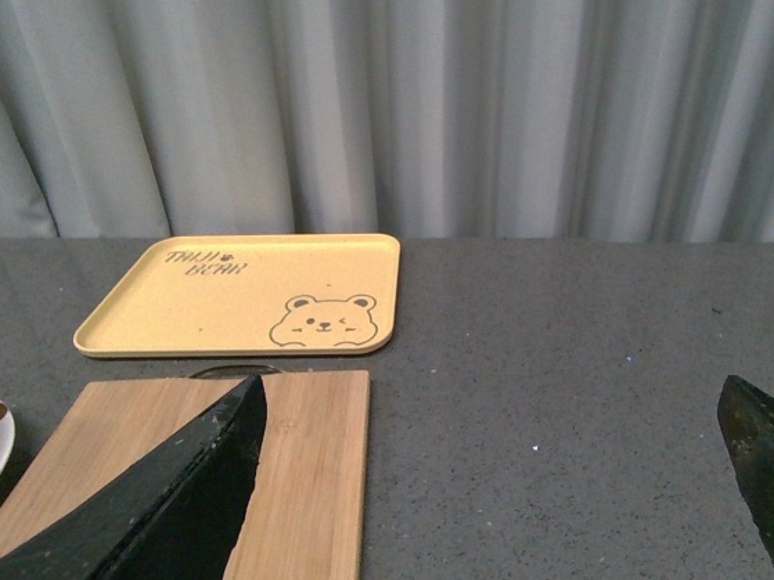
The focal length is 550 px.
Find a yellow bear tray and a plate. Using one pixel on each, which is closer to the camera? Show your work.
Yellow bear tray: at (202, 294), depth ≈ 62.1 cm
Plate: at (2, 442), depth ≈ 40.6 cm
Compare the depths: 40.6 < 62.1
Answer: plate
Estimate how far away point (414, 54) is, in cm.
63.6
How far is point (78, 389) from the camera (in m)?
0.49
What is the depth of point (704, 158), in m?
0.69
